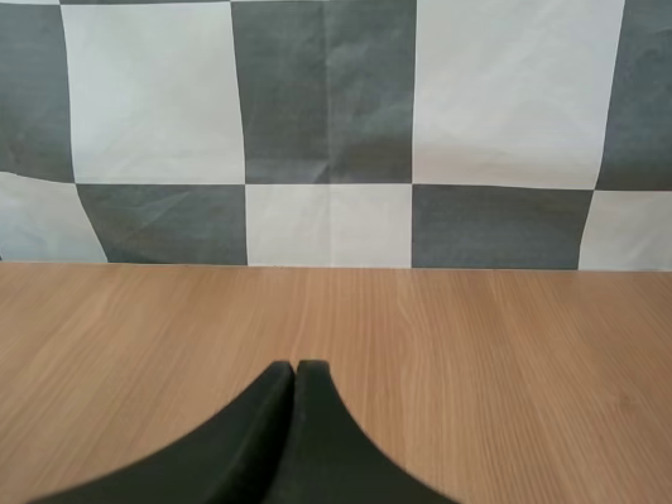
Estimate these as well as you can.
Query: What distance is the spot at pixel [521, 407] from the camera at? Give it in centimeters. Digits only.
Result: 30.5
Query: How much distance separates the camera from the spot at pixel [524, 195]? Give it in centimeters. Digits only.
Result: 42.9
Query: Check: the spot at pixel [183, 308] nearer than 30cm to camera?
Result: No.
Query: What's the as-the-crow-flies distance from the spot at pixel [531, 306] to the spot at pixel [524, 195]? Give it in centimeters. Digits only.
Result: 10.0
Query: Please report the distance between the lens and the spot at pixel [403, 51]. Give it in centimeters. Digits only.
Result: 40.5
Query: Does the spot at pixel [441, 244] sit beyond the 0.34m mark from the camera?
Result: Yes.
